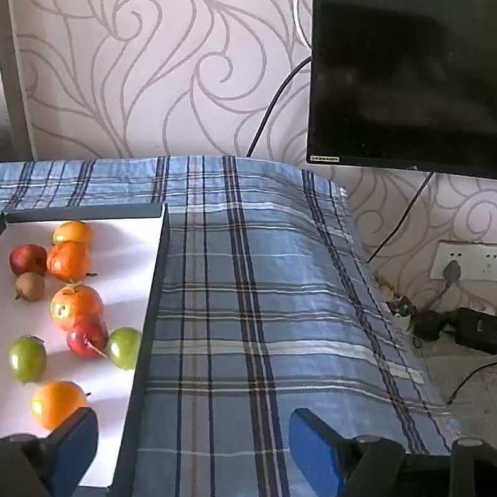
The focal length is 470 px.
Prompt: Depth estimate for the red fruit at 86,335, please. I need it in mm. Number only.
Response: 308

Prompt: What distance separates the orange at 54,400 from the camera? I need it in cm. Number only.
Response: 25.9

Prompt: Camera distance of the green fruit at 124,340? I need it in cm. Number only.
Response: 30.7

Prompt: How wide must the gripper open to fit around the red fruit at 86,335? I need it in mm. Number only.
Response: 29

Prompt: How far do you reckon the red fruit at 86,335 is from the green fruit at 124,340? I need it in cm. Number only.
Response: 2.7

